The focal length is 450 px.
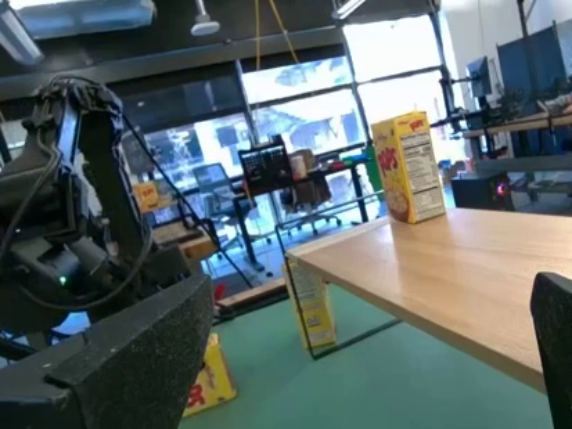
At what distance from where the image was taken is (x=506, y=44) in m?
4.370

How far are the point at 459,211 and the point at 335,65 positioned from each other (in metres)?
4.804

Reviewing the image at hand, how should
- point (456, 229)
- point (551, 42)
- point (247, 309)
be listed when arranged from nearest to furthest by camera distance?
point (456, 229) → point (247, 309) → point (551, 42)

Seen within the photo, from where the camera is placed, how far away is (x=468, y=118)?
4.406 m

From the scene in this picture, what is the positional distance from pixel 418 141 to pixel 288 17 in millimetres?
4892

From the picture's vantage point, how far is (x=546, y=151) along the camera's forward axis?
141.13 inches

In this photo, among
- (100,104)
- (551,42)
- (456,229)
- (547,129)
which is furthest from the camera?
(551,42)

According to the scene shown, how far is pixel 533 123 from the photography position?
3161mm

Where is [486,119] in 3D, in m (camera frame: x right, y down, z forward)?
(1.957, -0.926, 4.198)

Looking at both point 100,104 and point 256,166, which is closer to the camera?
point 100,104

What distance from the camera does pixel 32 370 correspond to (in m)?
0.067

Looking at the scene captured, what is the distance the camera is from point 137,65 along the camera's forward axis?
16.140 ft

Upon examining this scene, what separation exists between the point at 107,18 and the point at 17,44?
891mm

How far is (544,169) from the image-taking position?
327.5cm

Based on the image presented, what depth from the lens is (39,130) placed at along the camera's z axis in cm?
53.8

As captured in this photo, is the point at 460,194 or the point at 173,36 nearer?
the point at 460,194

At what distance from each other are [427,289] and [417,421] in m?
0.165

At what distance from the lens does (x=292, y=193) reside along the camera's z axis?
15.767 feet

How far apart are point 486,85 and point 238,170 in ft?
9.328

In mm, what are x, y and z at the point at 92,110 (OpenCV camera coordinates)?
(-262, -142, 654)

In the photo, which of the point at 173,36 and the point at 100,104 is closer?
the point at 100,104

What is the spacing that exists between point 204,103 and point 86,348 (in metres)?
5.125

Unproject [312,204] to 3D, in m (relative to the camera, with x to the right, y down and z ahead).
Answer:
(0.294, -0.108, 4.805)
